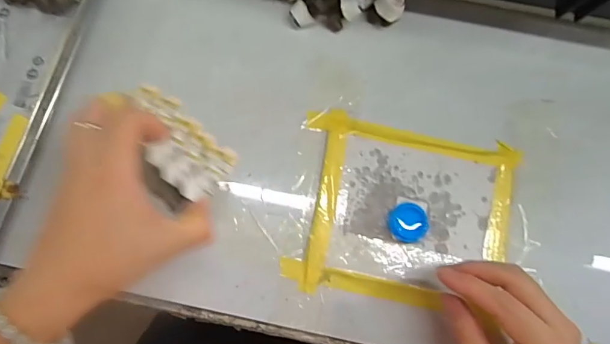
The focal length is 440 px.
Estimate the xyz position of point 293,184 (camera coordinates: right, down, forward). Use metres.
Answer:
(-0.011, 0.011, 0.350)

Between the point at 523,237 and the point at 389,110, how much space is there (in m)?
0.142

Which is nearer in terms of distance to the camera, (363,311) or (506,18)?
(363,311)

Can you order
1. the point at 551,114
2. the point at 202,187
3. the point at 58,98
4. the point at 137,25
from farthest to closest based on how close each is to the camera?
the point at 551,114 → the point at 137,25 → the point at 58,98 → the point at 202,187

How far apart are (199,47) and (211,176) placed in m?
0.152

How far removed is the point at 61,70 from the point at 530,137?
0.386 m

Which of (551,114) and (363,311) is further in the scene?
(551,114)

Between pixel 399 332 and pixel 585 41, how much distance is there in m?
0.299

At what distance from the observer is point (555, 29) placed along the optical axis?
411mm

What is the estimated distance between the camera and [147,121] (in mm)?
251

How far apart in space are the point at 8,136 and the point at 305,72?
245mm

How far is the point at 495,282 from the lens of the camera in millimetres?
299

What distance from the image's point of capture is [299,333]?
13.14 inches

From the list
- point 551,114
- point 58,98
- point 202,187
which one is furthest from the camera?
point 551,114

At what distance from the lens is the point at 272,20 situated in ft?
1.224

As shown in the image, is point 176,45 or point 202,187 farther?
point 176,45

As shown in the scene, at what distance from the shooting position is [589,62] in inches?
16.18

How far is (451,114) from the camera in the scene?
394mm

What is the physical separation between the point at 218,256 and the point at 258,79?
5.82 inches

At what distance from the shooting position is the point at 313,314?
1.093 ft

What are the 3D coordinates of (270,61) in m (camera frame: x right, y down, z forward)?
(-0.031, -0.092, 0.366)

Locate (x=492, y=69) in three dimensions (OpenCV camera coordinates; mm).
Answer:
(154, -86, 402)

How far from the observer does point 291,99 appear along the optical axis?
363mm
